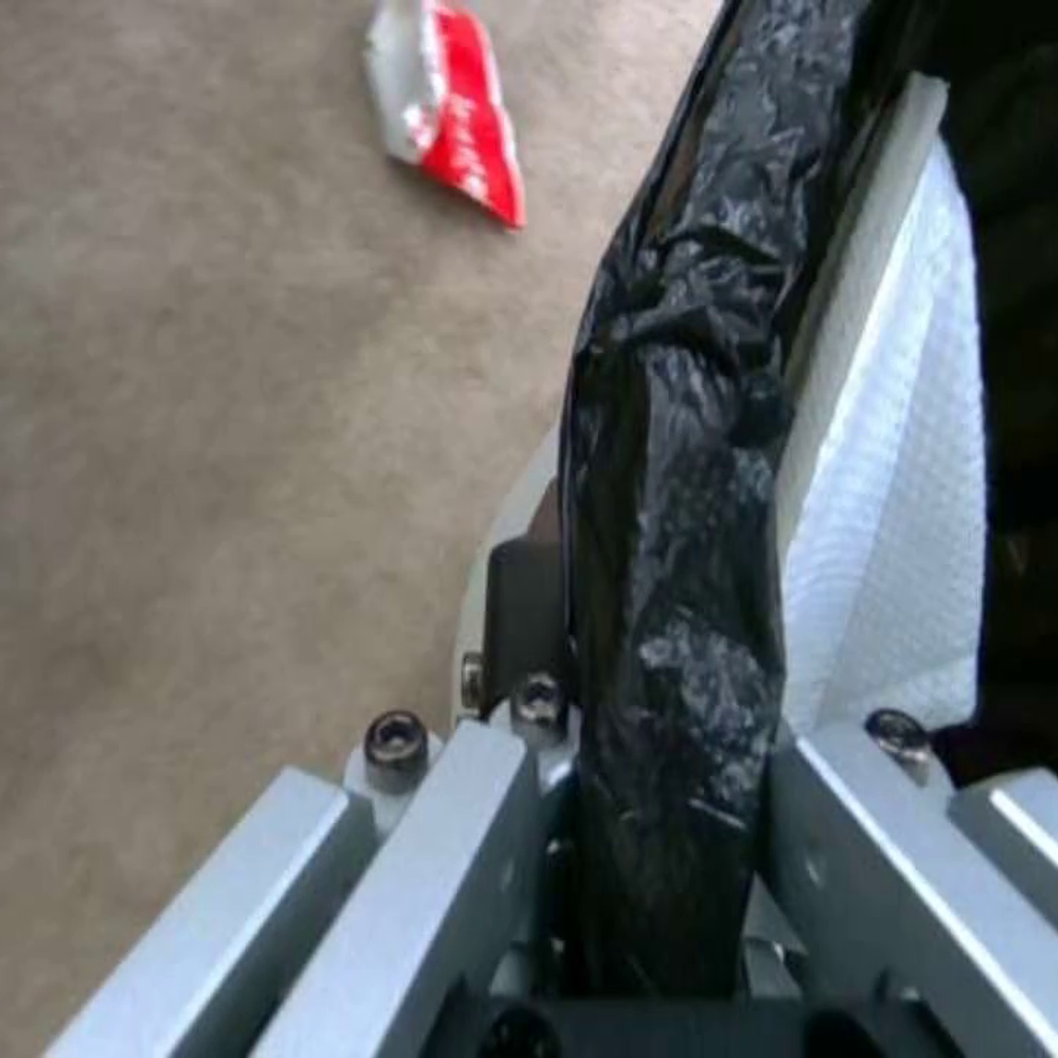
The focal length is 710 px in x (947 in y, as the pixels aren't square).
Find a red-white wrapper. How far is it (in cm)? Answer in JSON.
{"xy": [447, 109], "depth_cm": 53.3}
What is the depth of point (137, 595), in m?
0.394
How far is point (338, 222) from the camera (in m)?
0.525
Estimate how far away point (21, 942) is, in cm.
33.1
